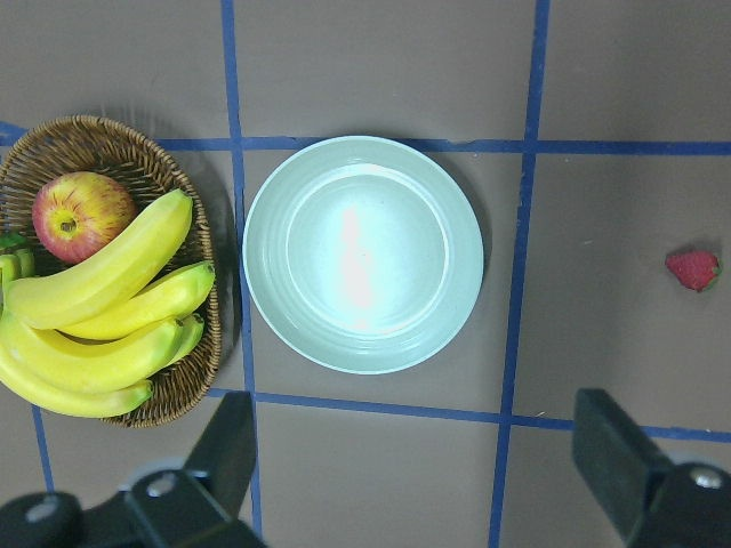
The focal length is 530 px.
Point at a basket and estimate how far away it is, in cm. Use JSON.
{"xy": [72, 143], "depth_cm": 44.5}
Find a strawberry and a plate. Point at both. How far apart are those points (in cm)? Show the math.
Strawberry: pixel (697, 268), depth ≈ 39.1 cm
Plate: pixel (363, 259), depth ≈ 45.0 cm
Offset in the image plane ≈ 24.6 cm
Depth offset = 45.0 − 39.1 = 5.9 cm
Straight-line distance = √(offset in the image plane² + depth offset²) = √(24.6² + 5.9²) = 25.3 cm
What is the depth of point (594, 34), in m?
0.384
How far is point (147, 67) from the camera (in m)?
0.444
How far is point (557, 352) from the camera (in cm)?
45.2
